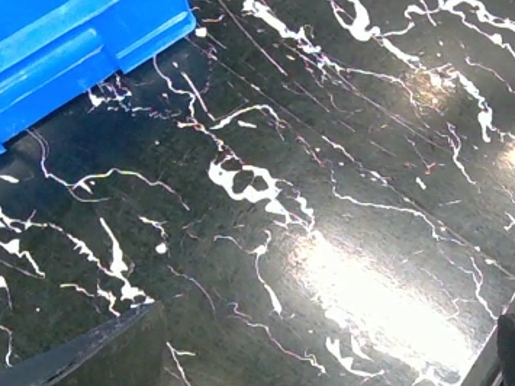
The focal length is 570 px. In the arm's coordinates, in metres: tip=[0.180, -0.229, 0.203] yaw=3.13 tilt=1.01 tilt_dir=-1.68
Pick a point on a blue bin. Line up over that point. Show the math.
Blue bin: pixel (15, 0)
Where the gripper would land: (290, 326)
Gap right in the picture ~ -0.167 m
Gap up in the picture ~ 0.190 m
Picture right, in the arm's axes = (cos(yaw), sin(yaw)) = (cos(3.13), sin(3.13)) = (-1.000, 0.012)
Picture up, in the arm's axes = (-sin(yaw), cos(yaw)) = (-0.012, -1.000)
Move = gap right * picture right + gap up * picture up = -0.167 * (-1.000, 0.012) + 0.190 * (-0.012, -1.000) = (0.165, -0.192) m
Goal = tip + move = (0.180, -0.229) + (0.165, -0.192) = (0.345, -0.421) m
Length of the move = sqrt(0.165**2 + (-0.192)**2) = 0.253 m
Lined up already (within 0.02 m)? 0.253 >= 0.02, so no
